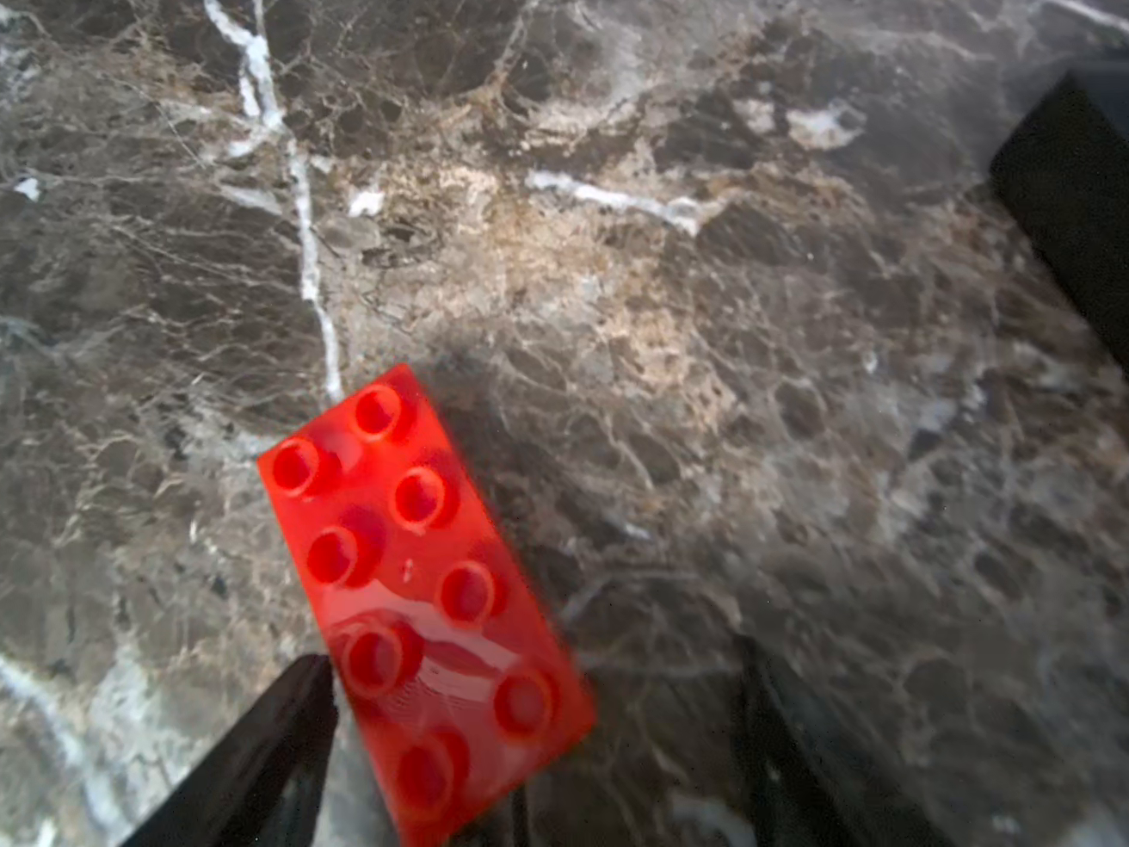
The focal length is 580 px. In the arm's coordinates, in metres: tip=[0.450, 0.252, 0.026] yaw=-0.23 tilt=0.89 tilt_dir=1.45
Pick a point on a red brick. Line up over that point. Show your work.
Red brick: pixel (427, 600)
Spot straight below the gripper: (532, 675)
Offset right in the image ≈ -0.016 m
Offset up in the image ≈ 0.011 m
Image right, in the arm's axes = (cos(yaw), sin(yaw)) = (cos(-0.23), sin(-0.23)) = (0.974, -0.228)
Image up, in the arm's axes = (-sin(yaw), cos(yaw)) = (0.228, 0.974)
Move = offset right · image right + offset up · image up = -0.016 · (0.974, -0.228) + 0.011 · (0.228, 0.974) = (-0.013, 0.014) m
Target = tip + move = (0.450, 0.252) + (-0.013, 0.014) = (0.437, 0.266) m
Distance to move = √((-0.013)² + 0.014²) = 0.019 m
Lined up to begin with (within 0.02 m)? 0.019 < 0.02, so yes
